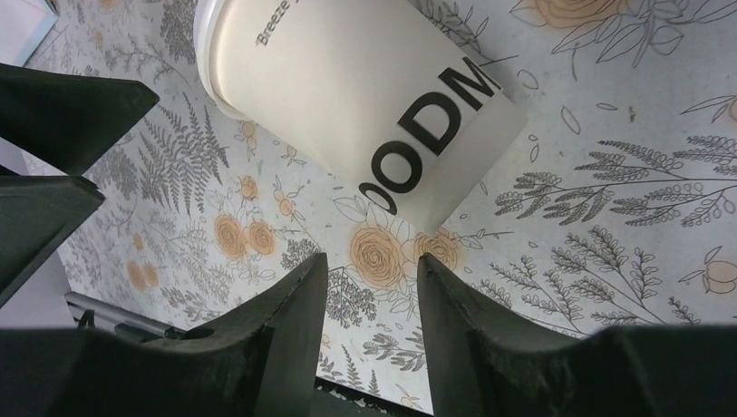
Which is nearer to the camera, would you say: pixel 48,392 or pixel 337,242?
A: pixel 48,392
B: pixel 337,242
A: pixel 48,392

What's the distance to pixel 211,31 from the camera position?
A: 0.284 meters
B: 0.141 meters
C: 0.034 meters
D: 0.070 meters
B: 0.141 meters

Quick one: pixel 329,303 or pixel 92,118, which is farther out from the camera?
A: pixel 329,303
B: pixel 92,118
A: pixel 329,303

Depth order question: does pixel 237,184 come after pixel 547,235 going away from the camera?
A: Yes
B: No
A: Yes

